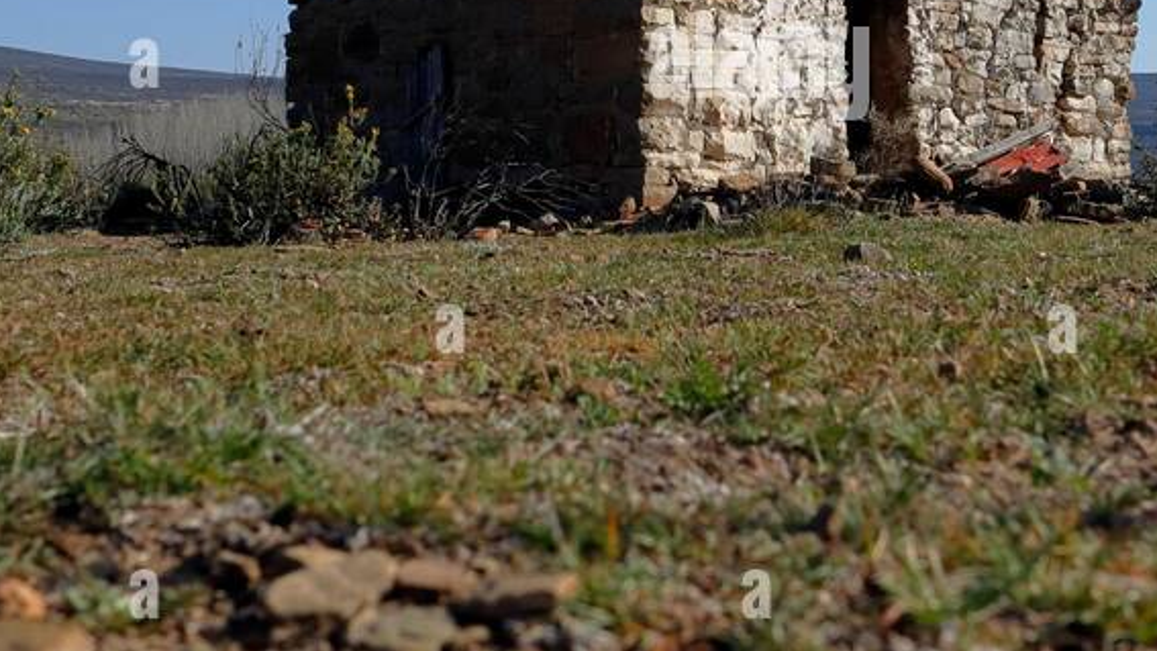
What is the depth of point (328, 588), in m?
2.197
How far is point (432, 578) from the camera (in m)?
2.277
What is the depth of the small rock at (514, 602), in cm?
219.9
